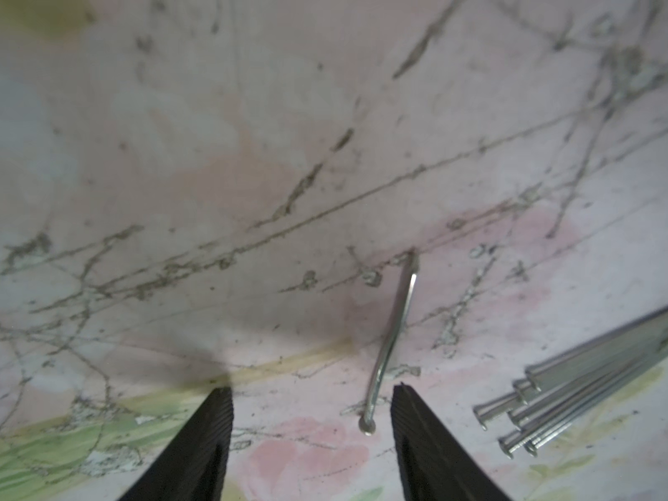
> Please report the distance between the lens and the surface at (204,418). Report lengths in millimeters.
76 millimeters from the camera.
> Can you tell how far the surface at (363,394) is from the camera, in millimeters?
Its depth is about 110 millimeters.
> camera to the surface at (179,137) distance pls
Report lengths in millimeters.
Roughly 56 millimeters from the viewpoint.
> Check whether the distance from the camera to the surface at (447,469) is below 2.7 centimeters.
no
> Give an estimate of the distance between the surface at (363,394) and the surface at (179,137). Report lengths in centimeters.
Estimated: 10.1 centimeters.
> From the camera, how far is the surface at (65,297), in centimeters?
I'd estimate 6.9 centimeters.
